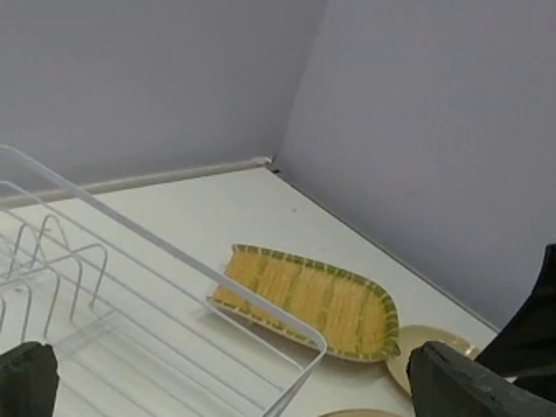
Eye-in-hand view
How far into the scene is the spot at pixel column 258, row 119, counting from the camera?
1065 mm.
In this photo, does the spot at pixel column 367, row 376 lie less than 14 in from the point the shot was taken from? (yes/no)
No.
